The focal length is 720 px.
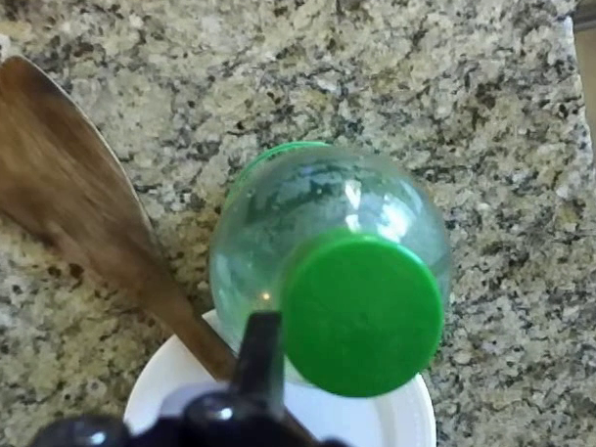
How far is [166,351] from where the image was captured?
42.0cm

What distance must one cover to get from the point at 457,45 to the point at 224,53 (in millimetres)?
134

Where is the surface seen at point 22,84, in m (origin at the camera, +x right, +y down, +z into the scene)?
(-0.149, -0.075, 0.403)

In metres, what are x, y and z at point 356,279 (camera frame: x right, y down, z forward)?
(0.014, 0.014, 0.174)

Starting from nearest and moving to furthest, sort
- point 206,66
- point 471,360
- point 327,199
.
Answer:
point 327,199 → point 206,66 → point 471,360

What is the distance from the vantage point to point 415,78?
0.42 meters

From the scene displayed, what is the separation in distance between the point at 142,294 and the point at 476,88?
229 millimetres

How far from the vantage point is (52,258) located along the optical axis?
16.64 inches

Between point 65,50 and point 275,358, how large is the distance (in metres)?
0.32

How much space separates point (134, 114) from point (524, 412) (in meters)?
0.30

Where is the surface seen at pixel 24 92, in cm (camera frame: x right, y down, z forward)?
(-14.7, -7.1, 40.3)

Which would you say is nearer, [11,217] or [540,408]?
[11,217]

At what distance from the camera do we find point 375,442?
44.1 cm

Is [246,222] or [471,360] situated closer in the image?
[246,222]

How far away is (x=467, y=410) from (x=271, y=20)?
0.27 metres

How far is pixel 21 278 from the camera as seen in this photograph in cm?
42.3

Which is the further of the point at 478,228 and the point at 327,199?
the point at 478,228

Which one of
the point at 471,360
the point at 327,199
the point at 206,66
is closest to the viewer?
the point at 327,199

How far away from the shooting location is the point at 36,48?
40.9cm

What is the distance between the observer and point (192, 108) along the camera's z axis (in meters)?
0.42

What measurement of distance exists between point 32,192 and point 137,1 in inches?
4.76

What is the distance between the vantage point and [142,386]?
16.62 inches

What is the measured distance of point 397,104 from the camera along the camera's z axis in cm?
42.0
